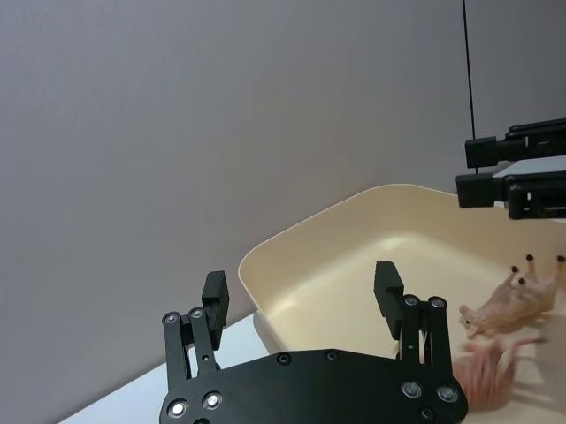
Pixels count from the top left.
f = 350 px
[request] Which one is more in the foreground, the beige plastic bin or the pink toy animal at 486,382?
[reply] The pink toy animal
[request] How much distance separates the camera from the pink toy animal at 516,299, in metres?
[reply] 0.311 m
